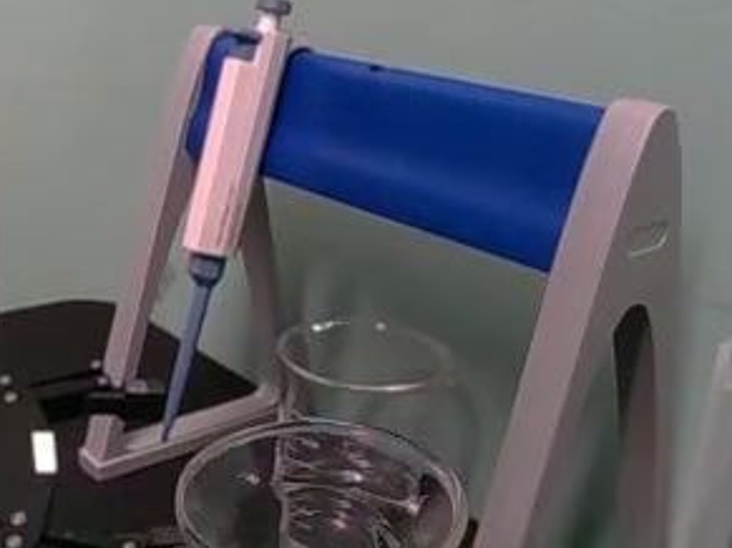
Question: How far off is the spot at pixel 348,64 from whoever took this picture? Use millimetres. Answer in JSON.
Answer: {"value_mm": 494}

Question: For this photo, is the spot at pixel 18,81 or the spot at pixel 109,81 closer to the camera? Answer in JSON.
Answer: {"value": "spot at pixel 109,81"}

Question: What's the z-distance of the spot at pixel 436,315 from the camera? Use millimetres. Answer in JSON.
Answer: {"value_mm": 611}

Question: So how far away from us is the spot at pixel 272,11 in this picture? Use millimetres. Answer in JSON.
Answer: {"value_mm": 503}

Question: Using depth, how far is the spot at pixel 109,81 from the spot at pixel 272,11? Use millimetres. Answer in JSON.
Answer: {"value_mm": 375}

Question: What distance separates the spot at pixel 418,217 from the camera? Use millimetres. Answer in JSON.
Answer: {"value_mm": 453}

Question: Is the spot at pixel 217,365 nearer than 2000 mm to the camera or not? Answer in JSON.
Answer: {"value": true}

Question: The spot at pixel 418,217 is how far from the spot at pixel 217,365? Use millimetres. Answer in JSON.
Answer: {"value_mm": 365}

